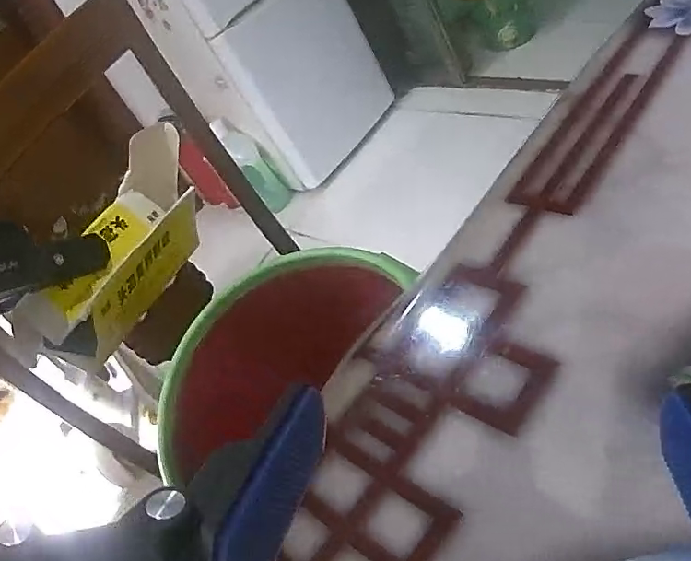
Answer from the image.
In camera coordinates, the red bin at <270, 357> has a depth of 509 mm.
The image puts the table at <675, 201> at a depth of 228 mm.
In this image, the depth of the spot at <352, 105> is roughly 1809 mm.
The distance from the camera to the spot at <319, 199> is 1792 mm.
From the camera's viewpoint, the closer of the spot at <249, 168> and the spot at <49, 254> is the spot at <49, 254>.
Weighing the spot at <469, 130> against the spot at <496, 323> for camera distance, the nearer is the spot at <496, 323>.
